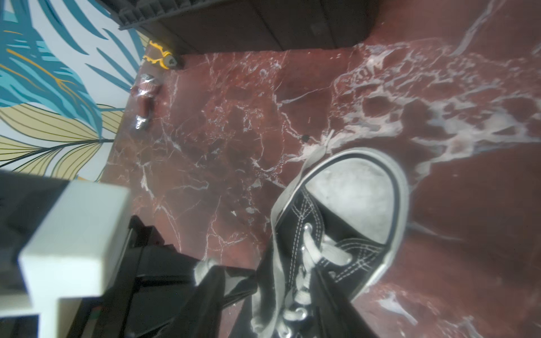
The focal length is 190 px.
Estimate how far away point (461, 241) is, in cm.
13.6
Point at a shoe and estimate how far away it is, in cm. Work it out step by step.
Location: (339, 215)
Edges: (273, 233), (385, 270)
Span in the image = √((385 - 273)² + (270 - 233)²) = 118 px
True span ≈ 9.1 cm
Distance = focal length · true span / span in the image = 190 · 9.1 / 118 = 14.7 cm
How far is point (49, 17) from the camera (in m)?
0.42
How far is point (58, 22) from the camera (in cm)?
42.9
